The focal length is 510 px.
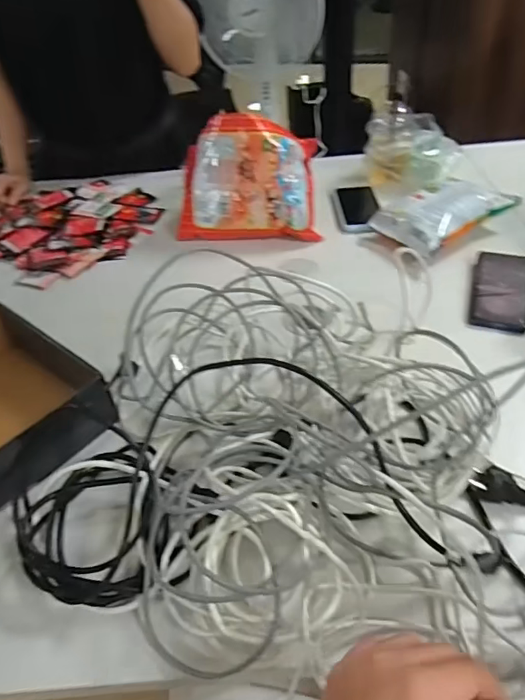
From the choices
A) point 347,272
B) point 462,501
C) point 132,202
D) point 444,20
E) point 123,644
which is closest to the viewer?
point 123,644

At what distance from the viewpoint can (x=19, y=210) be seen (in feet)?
3.222

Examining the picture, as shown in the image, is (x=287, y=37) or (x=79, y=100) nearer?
(x=79, y=100)

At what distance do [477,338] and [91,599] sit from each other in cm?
54.0

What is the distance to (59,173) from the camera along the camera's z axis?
112.3cm

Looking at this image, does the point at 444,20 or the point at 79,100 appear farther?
the point at 444,20

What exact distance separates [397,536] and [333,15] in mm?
2228

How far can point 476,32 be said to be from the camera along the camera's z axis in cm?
170.5

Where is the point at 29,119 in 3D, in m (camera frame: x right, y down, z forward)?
(-0.485, -0.481, 1.085)

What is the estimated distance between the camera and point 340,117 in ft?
7.523

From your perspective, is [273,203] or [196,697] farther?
[273,203]

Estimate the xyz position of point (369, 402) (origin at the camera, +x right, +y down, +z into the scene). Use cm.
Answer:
(11.6, 5.7, 55.3)

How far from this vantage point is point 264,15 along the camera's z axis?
173.9cm

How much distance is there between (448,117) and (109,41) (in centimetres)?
133.0

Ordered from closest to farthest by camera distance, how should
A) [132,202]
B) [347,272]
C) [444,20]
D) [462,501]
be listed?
[462,501], [347,272], [132,202], [444,20]

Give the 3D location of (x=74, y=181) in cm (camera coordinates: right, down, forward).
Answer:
(-40.9, -36.6, 112.8)

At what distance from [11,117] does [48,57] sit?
0.484 feet

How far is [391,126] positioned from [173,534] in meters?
0.827

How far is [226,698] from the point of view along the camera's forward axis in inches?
19.82

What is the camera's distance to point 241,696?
50.2 centimetres

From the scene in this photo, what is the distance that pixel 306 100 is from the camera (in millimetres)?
2023

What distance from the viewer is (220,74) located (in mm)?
1986

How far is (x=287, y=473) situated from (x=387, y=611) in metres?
0.141
